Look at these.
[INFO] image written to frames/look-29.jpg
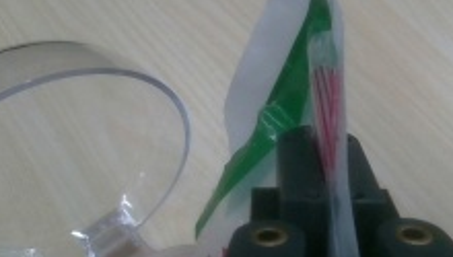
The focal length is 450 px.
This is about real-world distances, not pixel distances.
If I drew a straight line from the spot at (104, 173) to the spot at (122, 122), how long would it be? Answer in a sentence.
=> It's about 37 mm.
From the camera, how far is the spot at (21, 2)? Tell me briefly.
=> Approximately 350 mm.
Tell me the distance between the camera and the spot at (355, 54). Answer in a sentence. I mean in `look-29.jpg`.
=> I'd estimate 330 mm.
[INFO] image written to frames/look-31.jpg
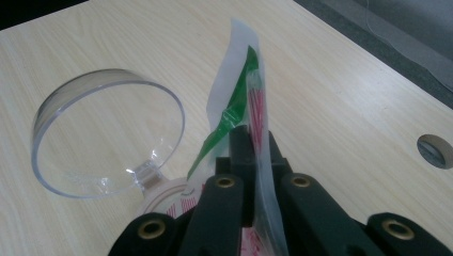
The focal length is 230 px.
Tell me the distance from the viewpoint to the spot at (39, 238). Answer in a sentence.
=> The camera is 229 mm from the spot at (39, 238).
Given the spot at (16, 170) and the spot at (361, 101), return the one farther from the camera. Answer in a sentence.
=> That's the spot at (361, 101).
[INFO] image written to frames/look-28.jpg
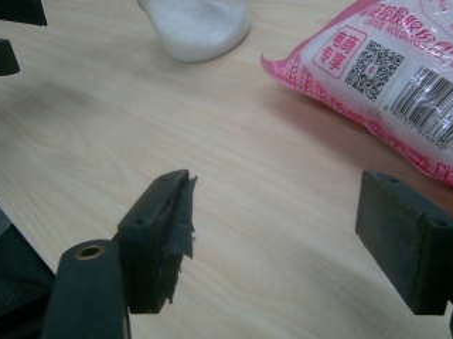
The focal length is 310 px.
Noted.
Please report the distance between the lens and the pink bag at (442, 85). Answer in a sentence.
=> It's roughly 110 mm from the lens.
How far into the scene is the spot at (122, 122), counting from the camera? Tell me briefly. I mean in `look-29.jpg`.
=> Roughly 302 mm from the viewpoint.
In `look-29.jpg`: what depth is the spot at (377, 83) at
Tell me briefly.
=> Maybe 317 mm.
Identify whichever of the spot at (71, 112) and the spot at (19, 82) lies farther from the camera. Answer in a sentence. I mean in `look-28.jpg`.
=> The more distant is the spot at (19, 82).
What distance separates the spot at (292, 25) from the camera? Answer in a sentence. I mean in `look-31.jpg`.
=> The camera is 399 mm from the spot at (292, 25).
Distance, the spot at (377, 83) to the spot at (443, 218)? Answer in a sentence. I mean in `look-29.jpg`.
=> The distance is about 106 mm.
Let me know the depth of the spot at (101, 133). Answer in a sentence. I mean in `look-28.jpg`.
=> The camera is 243 mm from the spot at (101, 133).
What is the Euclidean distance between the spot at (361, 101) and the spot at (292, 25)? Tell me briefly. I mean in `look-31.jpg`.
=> Estimated: 173 mm.
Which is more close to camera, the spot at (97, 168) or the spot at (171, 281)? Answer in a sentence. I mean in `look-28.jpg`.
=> The spot at (171, 281) is the nearer one.
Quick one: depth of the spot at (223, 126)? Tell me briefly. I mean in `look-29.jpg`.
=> Maybe 301 mm.
